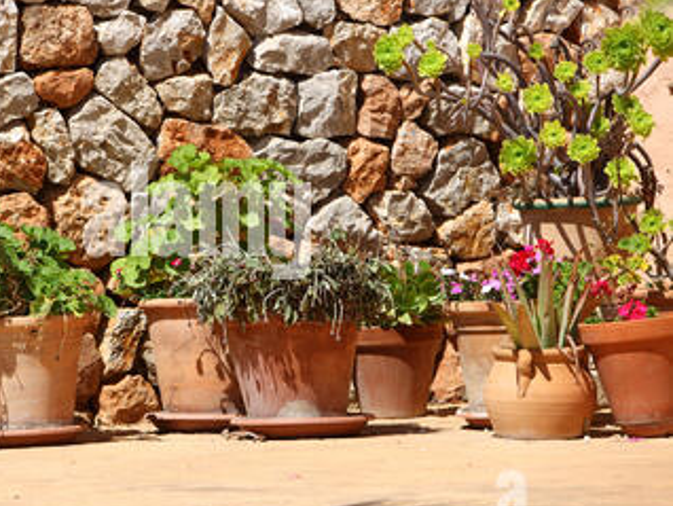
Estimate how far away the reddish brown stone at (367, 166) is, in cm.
613.7
